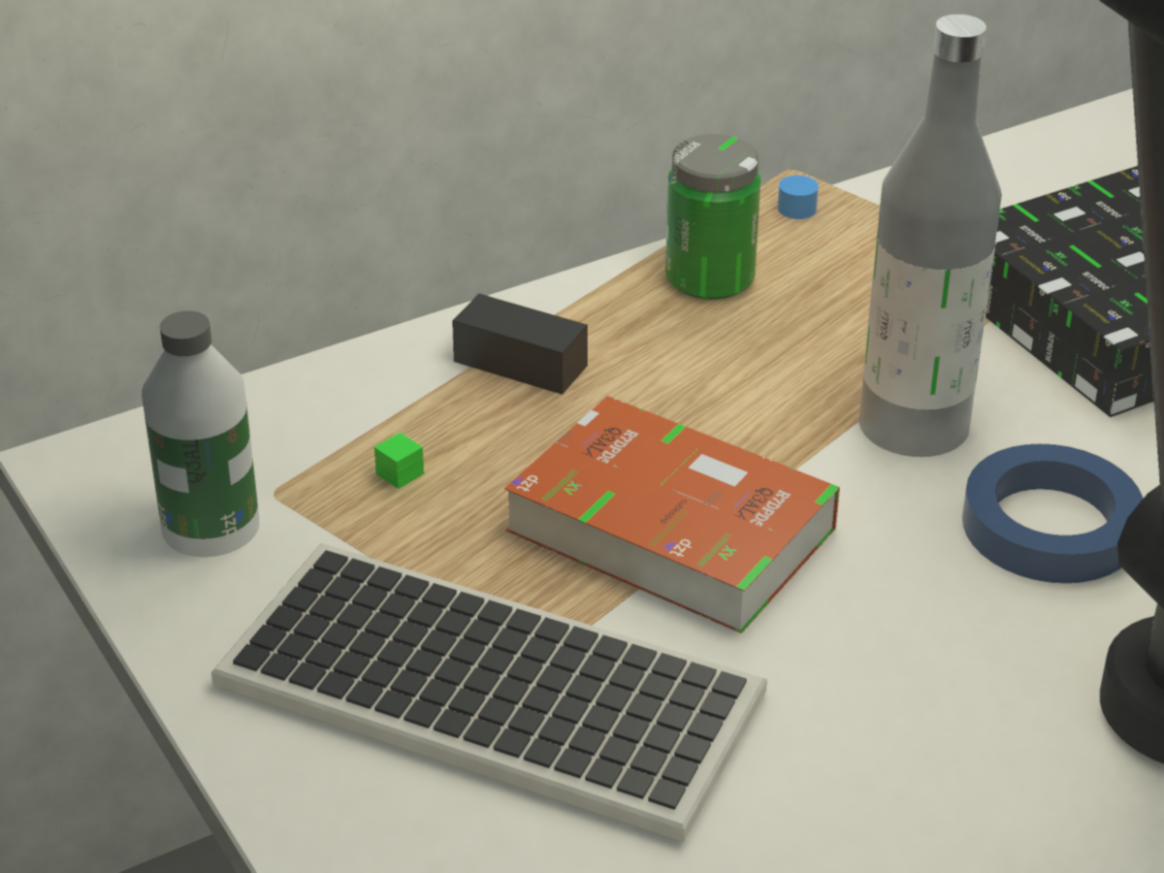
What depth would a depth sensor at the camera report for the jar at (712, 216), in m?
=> 1.58 metres.
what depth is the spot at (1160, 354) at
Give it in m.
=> 1.09 metres.
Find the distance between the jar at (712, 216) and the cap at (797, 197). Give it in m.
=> 0.15 metres.
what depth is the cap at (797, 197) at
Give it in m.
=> 1.70 metres.
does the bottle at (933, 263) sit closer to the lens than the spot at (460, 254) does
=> Yes.
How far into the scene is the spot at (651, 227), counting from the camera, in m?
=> 2.12 metres.
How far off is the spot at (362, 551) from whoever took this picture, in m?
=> 1.39 metres.
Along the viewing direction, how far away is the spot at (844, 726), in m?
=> 1.27 metres.
